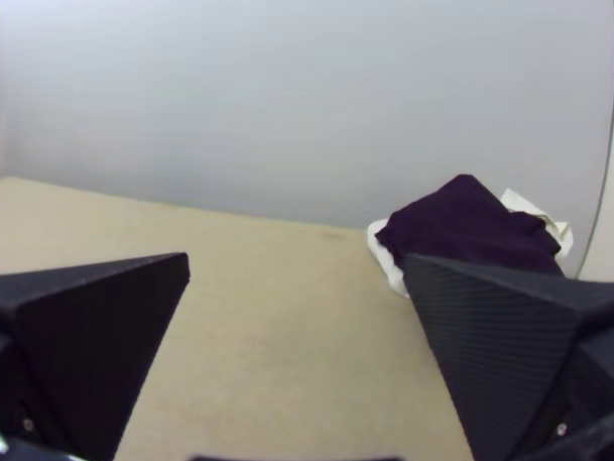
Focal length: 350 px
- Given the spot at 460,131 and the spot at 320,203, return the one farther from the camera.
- The spot at 320,203
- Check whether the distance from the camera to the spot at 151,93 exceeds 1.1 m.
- No
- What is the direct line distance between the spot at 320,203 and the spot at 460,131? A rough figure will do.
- 0.32 m
